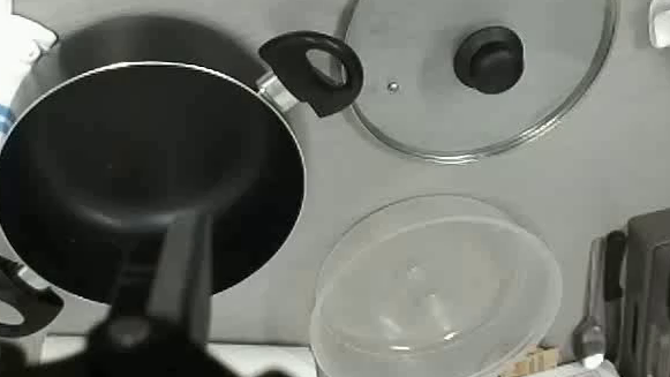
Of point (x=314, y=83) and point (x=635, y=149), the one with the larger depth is point (x=635, y=149).
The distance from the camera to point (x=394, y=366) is 95.0 centimetres.
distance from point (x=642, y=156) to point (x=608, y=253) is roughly 12.8 centimetres
